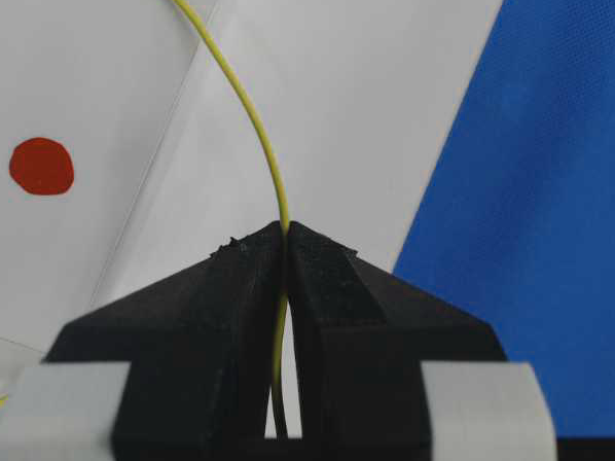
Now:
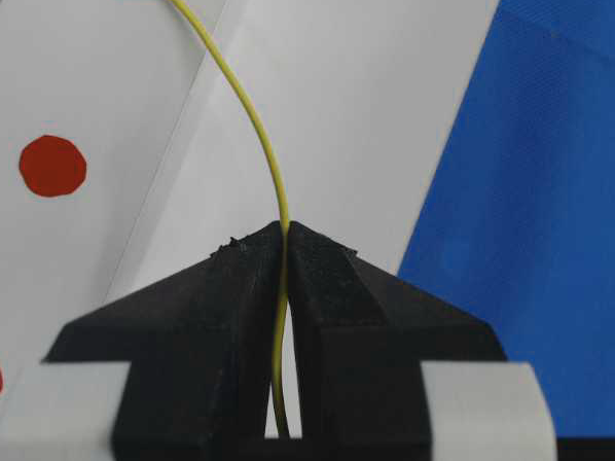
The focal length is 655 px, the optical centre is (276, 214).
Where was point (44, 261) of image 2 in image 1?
[117, 54]
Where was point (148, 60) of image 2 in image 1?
out of view
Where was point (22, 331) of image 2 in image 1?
[93, 124]
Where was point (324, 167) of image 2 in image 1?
out of view
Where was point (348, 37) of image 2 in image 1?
out of view
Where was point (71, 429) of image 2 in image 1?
on the gripper
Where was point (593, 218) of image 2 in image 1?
out of view
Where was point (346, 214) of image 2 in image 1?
[408, 39]
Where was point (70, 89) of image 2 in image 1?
out of view
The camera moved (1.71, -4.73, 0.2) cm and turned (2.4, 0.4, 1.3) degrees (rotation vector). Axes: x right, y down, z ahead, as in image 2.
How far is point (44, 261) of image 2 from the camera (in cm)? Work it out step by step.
Match in image 1: (117, 54)
Lens distortion: small
Without the rotation = (117, 54) rotated by (-2.4, -0.4, -1.3) degrees = (110, 86)
Disparity in y = 86 - 261 = -175 px
Pixels from centre = 86 - 214 = -128 px
Depth = (focal length · move down - pixels from centre · move ahead) / disparity = (655 · (-4.73) - (-128) · 0.2) / (-175) = (-3098.15 - (-25.6)) / (-175) = -3072.55 / (-175) = 17.6 cm
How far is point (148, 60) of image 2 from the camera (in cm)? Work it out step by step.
Match in image 1: out of view, so can't triangulate
Estimated depth ≈ 17.7 cm
